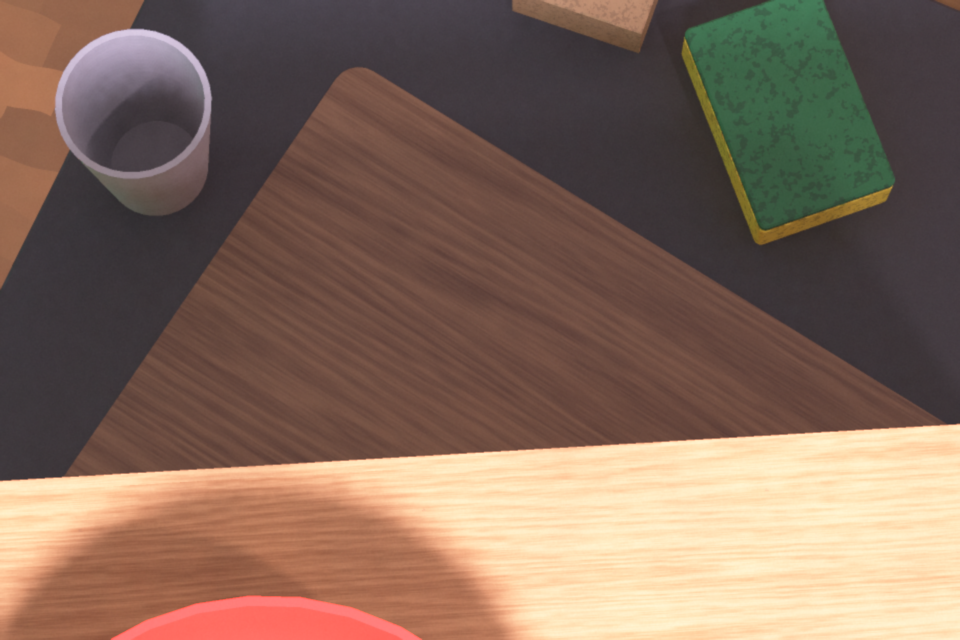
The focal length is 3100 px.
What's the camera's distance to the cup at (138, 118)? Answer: 5.0 feet.
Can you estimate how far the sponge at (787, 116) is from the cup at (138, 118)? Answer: 1.0 feet.
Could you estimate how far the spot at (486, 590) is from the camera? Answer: 3.5 feet.
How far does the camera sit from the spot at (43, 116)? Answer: 7.8 feet.
